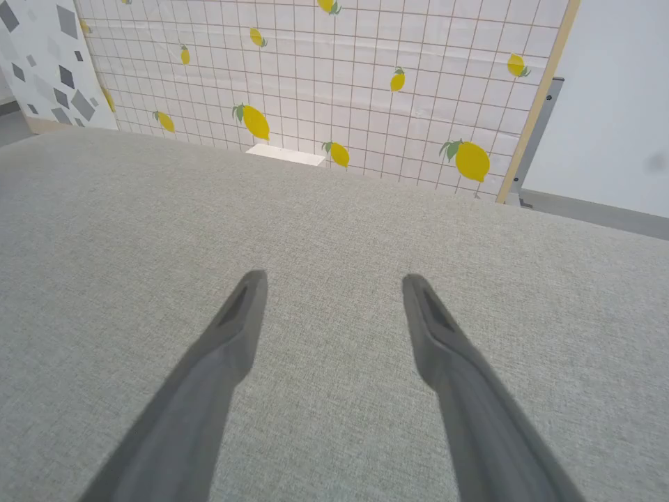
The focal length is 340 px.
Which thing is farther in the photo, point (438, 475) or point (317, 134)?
point (317, 134)

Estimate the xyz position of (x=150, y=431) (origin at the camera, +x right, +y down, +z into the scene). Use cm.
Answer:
(-3.2, 3.2, 5.9)

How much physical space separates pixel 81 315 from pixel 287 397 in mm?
150

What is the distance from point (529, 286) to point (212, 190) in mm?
299

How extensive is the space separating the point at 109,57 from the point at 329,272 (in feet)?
3.881

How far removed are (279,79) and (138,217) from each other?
0.703 meters

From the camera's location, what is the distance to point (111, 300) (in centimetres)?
23.1

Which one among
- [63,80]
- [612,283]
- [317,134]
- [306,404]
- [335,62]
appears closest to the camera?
[306,404]

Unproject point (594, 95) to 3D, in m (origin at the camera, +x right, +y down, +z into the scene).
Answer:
(0.625, -0.372, 0.822)

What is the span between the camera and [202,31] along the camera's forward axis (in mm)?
865

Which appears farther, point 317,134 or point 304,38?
point 317,134

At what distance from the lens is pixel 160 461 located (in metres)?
0.057

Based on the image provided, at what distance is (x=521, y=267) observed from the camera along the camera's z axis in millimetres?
281

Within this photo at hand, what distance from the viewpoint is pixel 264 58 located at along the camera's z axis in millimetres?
854

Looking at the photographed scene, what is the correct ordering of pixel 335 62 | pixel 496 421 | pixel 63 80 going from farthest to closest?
pixel 63 80 → pixel 335 62 → pixel 496 421

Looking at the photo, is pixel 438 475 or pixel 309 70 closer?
pixel 438 475

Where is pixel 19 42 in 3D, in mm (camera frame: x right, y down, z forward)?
(-1087, -722, 1094)

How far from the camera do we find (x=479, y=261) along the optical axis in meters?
0.283

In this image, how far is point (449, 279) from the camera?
10.32 inches

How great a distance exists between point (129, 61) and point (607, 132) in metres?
1.330

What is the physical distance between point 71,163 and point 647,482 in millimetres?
561

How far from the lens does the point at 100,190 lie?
0.341 m

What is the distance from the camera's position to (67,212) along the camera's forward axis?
0.309 metres
